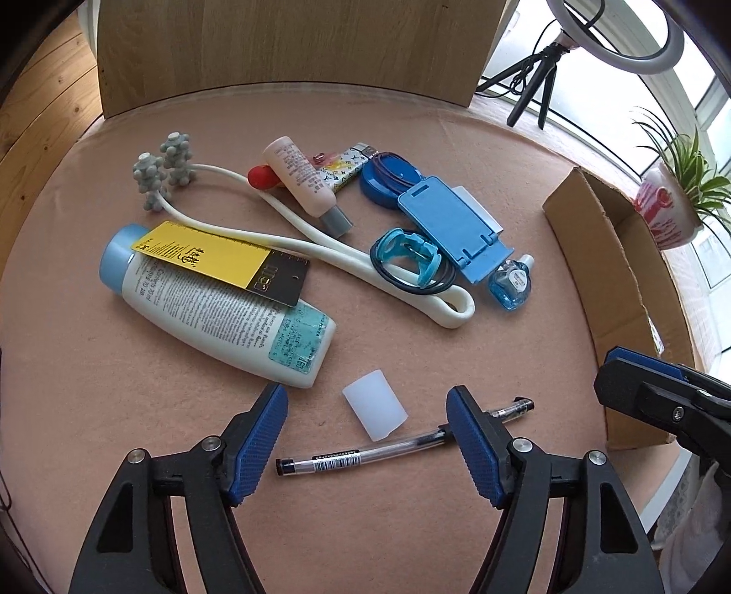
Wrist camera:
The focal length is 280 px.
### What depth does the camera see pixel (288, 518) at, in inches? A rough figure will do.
4 inches

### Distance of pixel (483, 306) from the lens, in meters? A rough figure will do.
0.17 meters

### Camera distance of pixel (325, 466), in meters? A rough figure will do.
0.11 meters

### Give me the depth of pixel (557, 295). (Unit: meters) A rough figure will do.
0.20 meters

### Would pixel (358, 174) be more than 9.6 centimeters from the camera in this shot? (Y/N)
Y

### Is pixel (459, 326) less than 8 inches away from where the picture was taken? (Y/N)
Y

